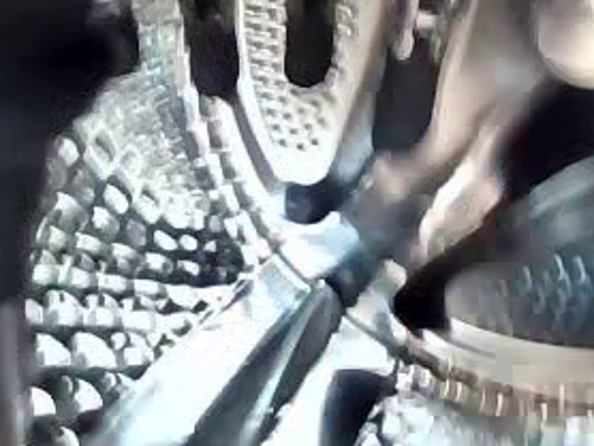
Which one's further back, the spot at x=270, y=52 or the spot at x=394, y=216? The spot at x=394, y=216
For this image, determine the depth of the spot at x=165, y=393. 0.113 m
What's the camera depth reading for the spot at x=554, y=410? 0.118 m
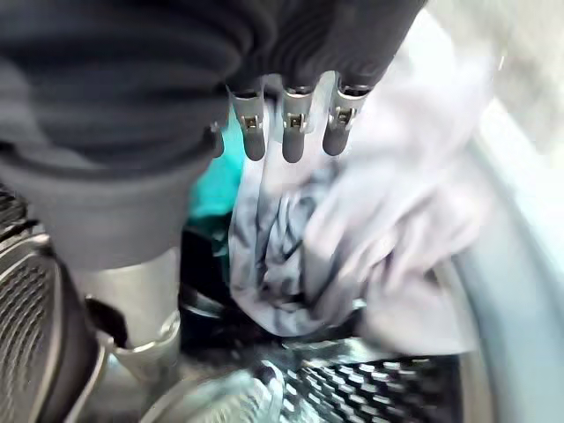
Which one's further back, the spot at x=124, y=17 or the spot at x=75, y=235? The spot at x=75, y=235
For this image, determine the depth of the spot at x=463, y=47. 0.199 m
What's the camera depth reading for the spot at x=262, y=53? 0.068 m
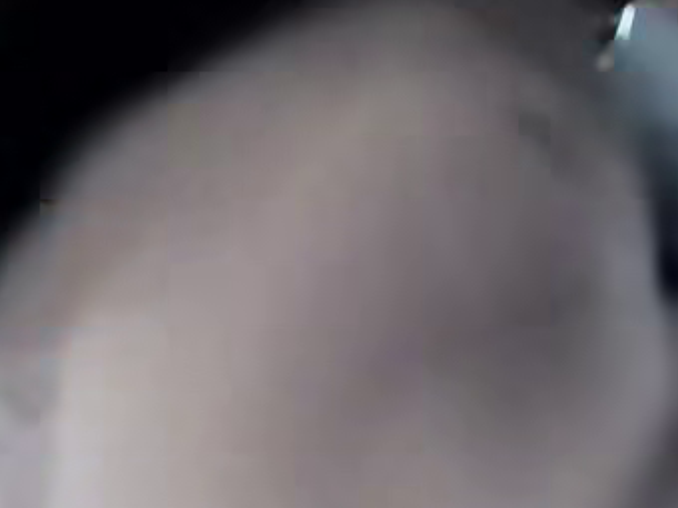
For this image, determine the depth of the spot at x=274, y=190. 0.056 m
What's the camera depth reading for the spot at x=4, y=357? 0.061 m
